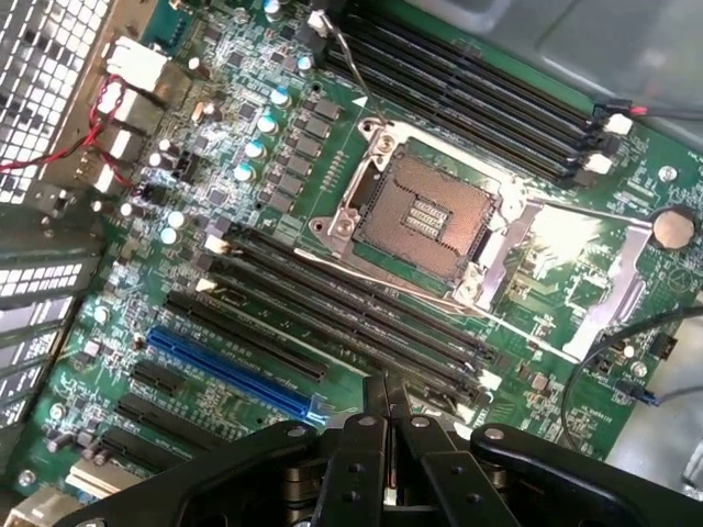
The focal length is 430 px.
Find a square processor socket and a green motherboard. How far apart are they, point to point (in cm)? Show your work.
Square processor socket: pixel (425, 216), depth: about 21.9 cm
Green motherboard: pixel (157, 260), depth: about 22.5 cm
Difference in the image plane: about 14.1 cm
Depth difference = 22.5 - 21.9 = 0.6 cm
Total distance = sqrt(difference in the image plane^2 + depth difference^2) = sqrt(14.1^2 + 0.6^2) = 14.1 cm
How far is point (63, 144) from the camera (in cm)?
19.1
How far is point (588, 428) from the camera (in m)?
0.22
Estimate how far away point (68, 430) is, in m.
0.23
